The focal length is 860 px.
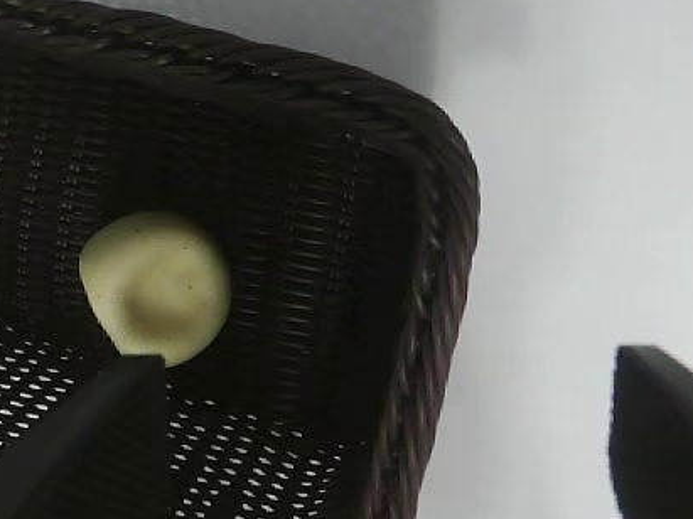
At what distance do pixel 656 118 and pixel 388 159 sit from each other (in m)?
0.10

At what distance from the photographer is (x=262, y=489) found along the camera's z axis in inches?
13.26

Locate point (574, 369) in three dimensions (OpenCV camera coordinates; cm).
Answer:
(8.5, 4.1, 32.4)

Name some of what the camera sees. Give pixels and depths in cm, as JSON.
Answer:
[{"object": "basket", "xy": [444, 167], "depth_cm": 22.9}]

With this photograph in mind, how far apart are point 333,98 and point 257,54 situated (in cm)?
2.6

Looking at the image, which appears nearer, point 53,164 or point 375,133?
point 375,133

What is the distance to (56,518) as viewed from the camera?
88 millimetres

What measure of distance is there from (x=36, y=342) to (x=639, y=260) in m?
0.26

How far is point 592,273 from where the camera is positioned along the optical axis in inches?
12.49

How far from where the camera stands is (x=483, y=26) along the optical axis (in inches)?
12.47

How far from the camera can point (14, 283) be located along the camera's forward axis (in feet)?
1.28

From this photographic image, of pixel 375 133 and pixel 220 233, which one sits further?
pixel 220 233

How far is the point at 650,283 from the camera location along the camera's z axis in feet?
1.02

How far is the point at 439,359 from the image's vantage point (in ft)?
0.79

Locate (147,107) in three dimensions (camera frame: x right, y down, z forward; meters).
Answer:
(-0.083, -0.064, 0.359)

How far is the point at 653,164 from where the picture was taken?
0.31 meters

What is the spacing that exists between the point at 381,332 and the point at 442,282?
0.11 meters
